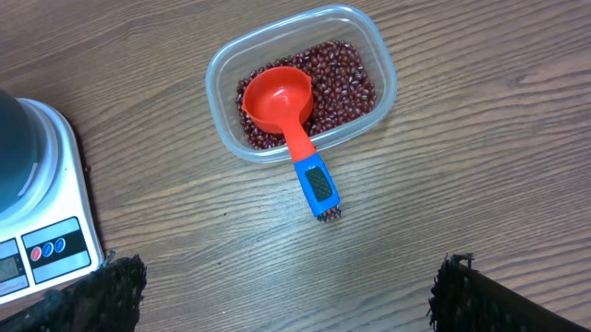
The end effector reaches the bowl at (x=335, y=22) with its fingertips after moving 3.7 cm to the right, 7.6 cm up and 23.1 cm forward.
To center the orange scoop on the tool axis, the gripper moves 1.6 cm to the left and 0.5 cm up.
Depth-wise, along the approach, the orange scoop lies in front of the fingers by 22.7 cm.
